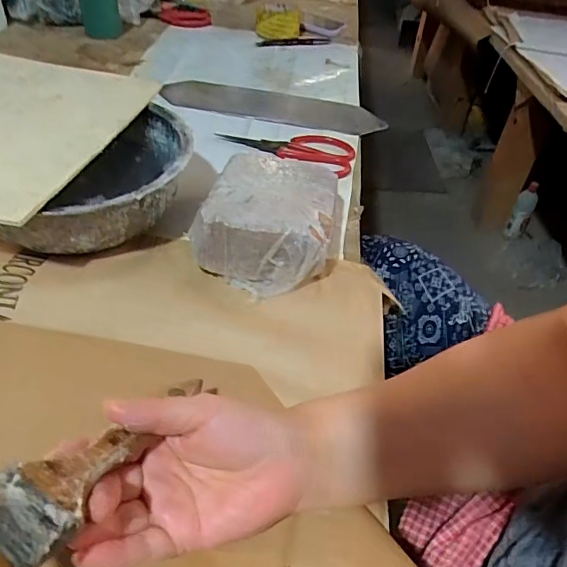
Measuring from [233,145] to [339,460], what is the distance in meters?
0.473

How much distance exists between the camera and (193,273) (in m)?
0.434

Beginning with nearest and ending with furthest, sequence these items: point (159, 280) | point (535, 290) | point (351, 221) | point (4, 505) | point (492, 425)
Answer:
point (4, 505) → point (492, 425) → point (159, 280) → point (351, 221) → point (535, 290)

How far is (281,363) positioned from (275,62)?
2.305ft

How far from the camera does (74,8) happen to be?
921 mm

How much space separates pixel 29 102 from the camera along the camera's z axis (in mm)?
495

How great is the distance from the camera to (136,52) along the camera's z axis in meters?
0.871

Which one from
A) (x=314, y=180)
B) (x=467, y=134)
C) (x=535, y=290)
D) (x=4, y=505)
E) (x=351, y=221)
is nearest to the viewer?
(x=4, y=505)

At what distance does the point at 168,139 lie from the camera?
512 mm

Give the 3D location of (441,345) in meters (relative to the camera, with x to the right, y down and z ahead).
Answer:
(0.147, 0.057, 0.449)

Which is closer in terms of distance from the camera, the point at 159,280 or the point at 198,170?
the point at 159,280

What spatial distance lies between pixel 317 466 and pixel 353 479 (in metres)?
0.023

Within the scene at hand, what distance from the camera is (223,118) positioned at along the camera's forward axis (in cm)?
71.4

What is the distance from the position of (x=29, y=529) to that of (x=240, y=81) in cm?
77.0

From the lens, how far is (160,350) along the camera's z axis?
374 millimetres

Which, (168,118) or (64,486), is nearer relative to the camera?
(64,486)

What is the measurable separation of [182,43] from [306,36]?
0.860 feet

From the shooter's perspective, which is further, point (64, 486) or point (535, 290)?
point (535, 290)

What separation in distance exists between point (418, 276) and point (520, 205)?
1260 mm

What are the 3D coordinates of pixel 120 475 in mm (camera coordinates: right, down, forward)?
(-88, 104, 262)

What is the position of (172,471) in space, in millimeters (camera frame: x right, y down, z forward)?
(-63, 108, 277)

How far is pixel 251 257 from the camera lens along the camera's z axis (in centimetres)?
41.6

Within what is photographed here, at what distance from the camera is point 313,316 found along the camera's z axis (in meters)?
0.412
